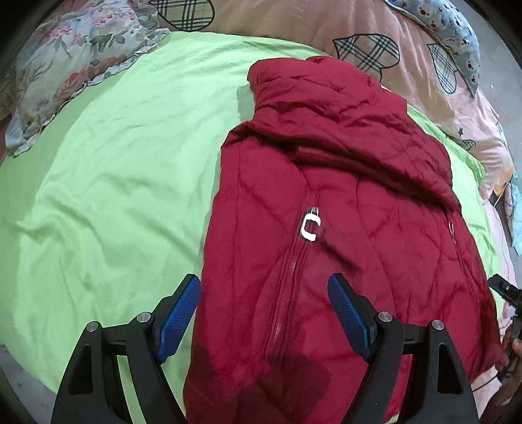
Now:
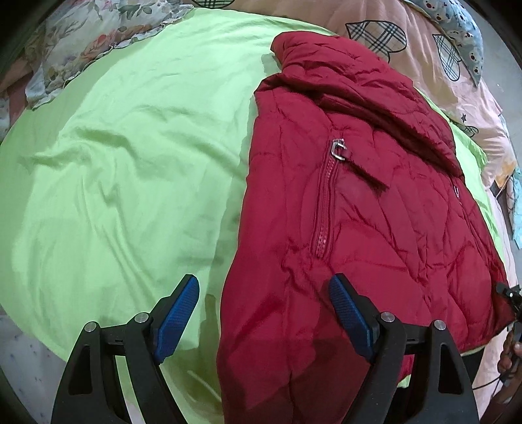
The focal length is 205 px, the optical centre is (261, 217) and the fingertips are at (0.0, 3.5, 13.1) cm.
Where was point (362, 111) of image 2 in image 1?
[345, 162]
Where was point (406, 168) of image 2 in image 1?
[393, 221]
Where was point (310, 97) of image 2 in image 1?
[283, 150]
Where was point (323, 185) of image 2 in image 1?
[284, 281]
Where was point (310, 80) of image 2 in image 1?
[282, 130]
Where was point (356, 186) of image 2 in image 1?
[326, 269]
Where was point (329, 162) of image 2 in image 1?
[297, 246]
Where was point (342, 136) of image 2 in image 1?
[318, 201]
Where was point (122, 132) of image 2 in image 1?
[87, 212]
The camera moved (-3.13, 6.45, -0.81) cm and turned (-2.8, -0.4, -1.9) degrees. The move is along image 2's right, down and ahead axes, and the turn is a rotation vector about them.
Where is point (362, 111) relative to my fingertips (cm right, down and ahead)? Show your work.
Match in image 1: (345, 162)
Lens distortion: too large to triangulate
Estimated depth ≈ 20.2 cm
Right of the camera ≈ 12.4 cm
Down from the camera ≈ -13.0 cm
Offset = (right, down, depth) - fingertips = (12.4, -13.0, 20.2) - (0.0, 3.5, 13.1) = (12.4, -16.5, 7.1) cm
Between the fingers? no
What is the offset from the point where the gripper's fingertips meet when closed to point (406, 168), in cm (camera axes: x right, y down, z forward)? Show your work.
Match in image 1: (393, 221)
Lens distortion: too large to triangulate
Estimated depth ≈ 20.4 cm
Right of the camera ≈ 18.2 cm
Down from the camera ≈ -6.2 cm
Offset = (right, down, depth) - fingertips = (18.2, -6.2, 20.4) - (0.0, 3.5, 13.1) = (18.2, -9.7, 7.3) cm
Between the fingers? no
